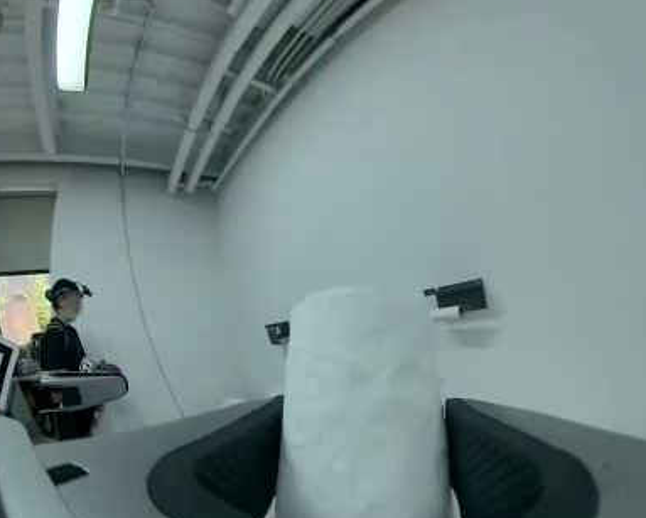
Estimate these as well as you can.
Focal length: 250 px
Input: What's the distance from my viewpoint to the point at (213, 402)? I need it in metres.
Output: 2.17
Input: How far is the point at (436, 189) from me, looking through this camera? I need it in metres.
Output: 0.84
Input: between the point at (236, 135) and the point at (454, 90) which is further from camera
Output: point at (236, 135)
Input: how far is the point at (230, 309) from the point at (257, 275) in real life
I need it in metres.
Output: 0.75
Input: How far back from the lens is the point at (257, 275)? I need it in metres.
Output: 1.94
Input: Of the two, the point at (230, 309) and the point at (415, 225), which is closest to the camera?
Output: point at (415, 225)
